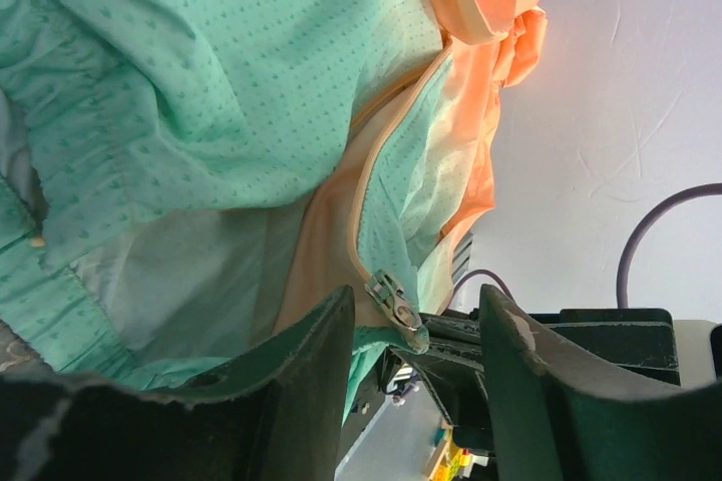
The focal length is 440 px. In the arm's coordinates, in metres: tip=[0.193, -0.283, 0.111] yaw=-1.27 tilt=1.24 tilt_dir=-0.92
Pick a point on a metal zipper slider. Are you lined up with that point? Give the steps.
Metal zipper slider: at (393, 298)
Spot straight below the gripper: (191, 244)
Error right in the image ≈ -0.005 m (measured in the arm's xy plane; from this camera angle, the point appears right of the landing spot)
Error up in the image ≈ 0.001 m
Image right, in the arm's axes = (cos(yaw), sin(yaw)) = (cos(-1.27), sin(-1.27)) = (0.296, -0.955)
Image up, in the arm's axes = (-sin(yaw), cos(yaw)) = (0.955, 0.296)
Move = error right × image right + error up × image up = -0.005 × (0.296, -0.955) + 0.001 × (0.955, 0.296) = (-0.001, 0.005) m
New position = tip + move = (0.193, -0.283) + (-0.001, 0.005) = (0.192, -0.278) m
Distance to move = √((-0.001)² + 0.005²) = 0.005 m
Lined up (within 0.02 m)? 0.005 < 0.02, so yes
